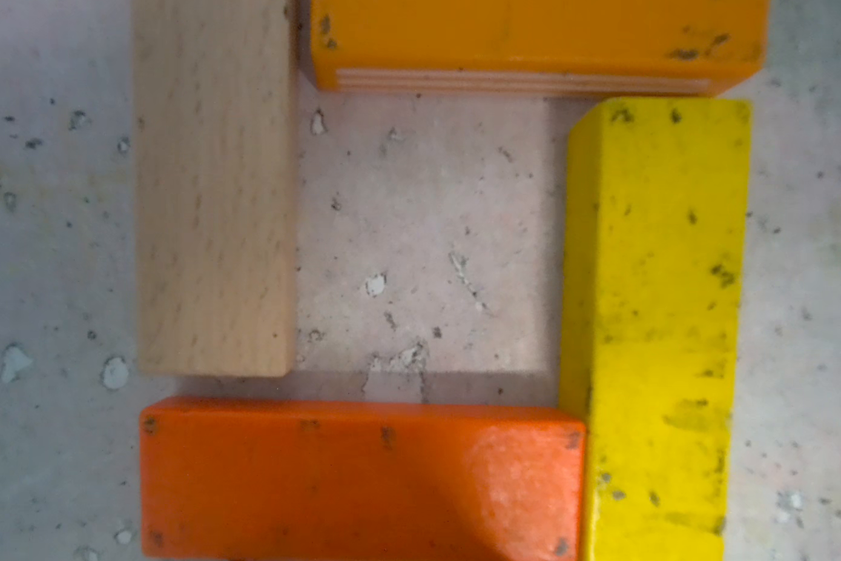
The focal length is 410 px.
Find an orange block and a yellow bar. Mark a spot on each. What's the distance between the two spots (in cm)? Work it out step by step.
Orange block: at (266, 480), depth ≈ 8.1 cm
Yellow bar: at (658, 155), depth ≈ 7.8 cm
Offset in the image plane ≈ 9.7 cm
Depth offset = 8.1 - 7.8 = 0.3 cm
Distance = sqrt(offset in the image plane^2 + depth offset^2) = sqrt(9.7^2 + 0.3^2) = 9.7 cm
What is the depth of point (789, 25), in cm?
8.9
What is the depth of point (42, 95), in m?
0.09
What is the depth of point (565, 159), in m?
0.09
